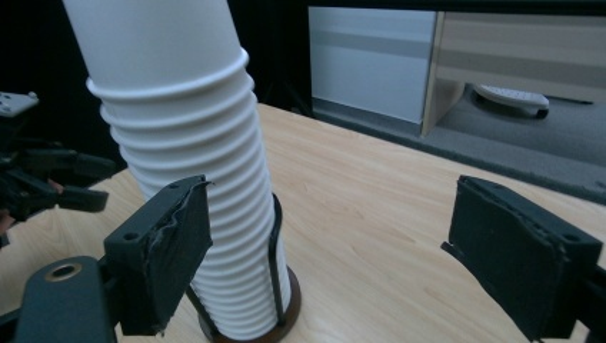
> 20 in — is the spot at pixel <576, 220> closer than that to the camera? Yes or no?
Yes
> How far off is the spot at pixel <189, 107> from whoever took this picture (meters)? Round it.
Depth: 0.15 m.
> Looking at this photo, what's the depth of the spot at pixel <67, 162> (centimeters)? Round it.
That's 35 cm.
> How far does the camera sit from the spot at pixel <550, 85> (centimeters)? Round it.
I'd estimate 124 cm.
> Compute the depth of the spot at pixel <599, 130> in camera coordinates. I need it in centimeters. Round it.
It's 156 cm away.
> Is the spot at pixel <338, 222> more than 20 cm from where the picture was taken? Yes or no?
Yes
